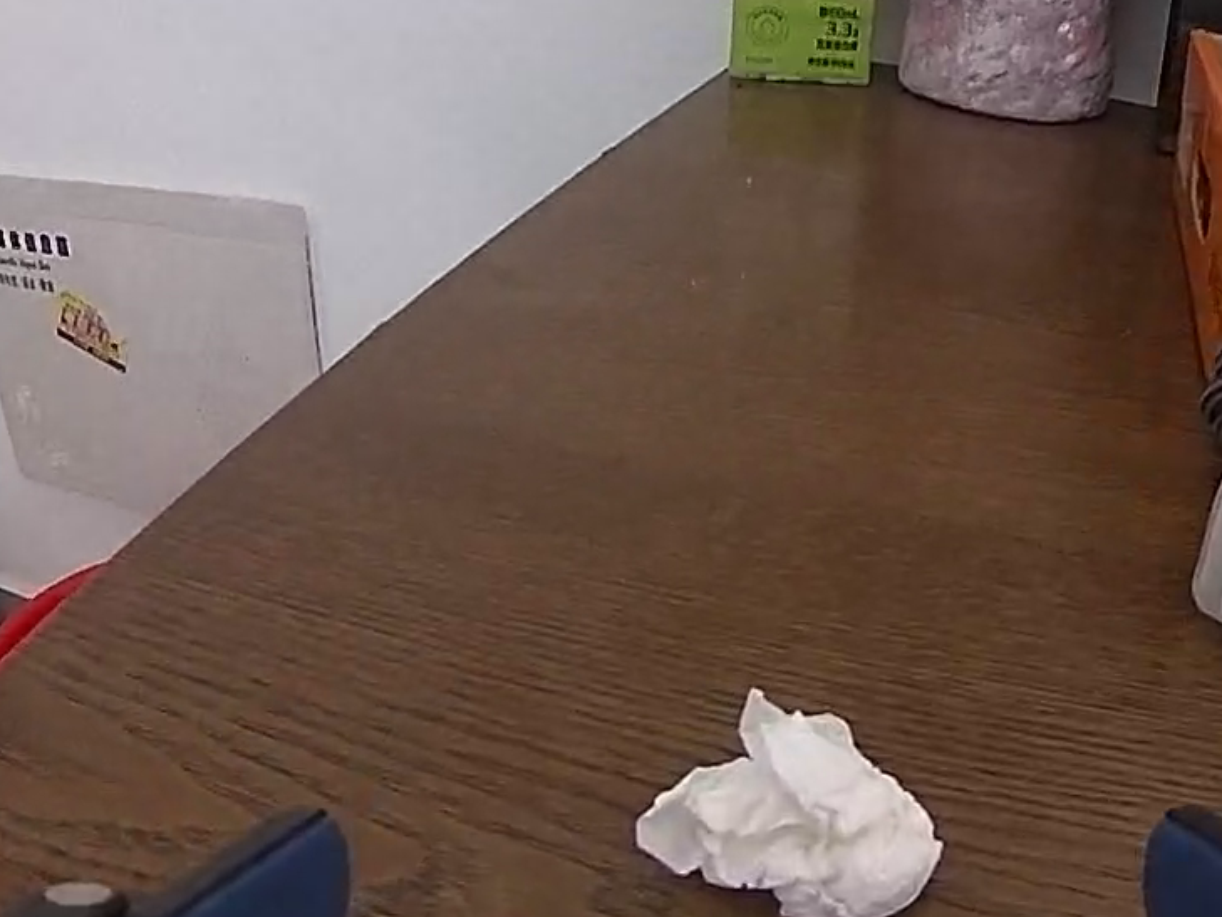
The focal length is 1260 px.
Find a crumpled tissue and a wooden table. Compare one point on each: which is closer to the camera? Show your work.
Crumpled tissue: at (795, 813), depth: about 18.1 cm
Wooden table: at (594, 394), depth: about 32.3 cm
Comparison: 18.1 < 32.3
Closer to the camera: crumpled tissue
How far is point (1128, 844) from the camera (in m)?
0.201
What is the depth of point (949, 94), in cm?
57.6
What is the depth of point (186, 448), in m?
1.011
